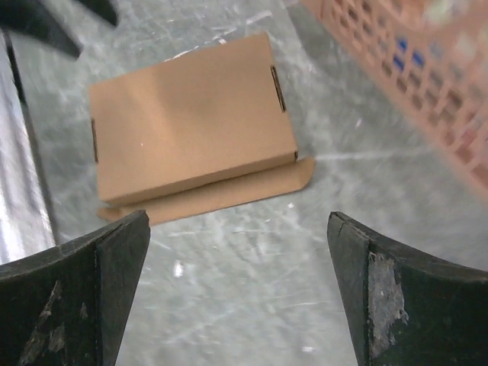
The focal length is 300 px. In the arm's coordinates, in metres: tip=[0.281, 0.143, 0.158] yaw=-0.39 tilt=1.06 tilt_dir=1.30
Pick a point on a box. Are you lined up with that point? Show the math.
Box: at (194, 137)
Where the gripper would land if lowered vertically: (277, 222)
Gap right in the picture ≈ -0.076 m
Gap up in the picture ≈ 0.080 m
Picture right, in the arm's axes = (cos(yaw), sin(yaw)) = (cos(-0.39), sin(-0.39)) = (0.925, -0.380)
Picture up, in the arm's axes = (-sin(yaw), cos(yaw)) = (0.380, 0.925)
Move = gap right * picture right + gap up * picture up = -0.076 * (0.925, -0.380) + 0.080 * (0.380, 0.925) = (-0.040, 0.103) m
Goal = tip + move = (0.281, 0.143) + (-0.040, 0.103) = (0.241, 0.246) m
Distance to move = sqrt((-0.040)^2 + 0.103^2) = 0.110 m
Lined up (within 0.02 m)? 0.110 >= 0.02, so no
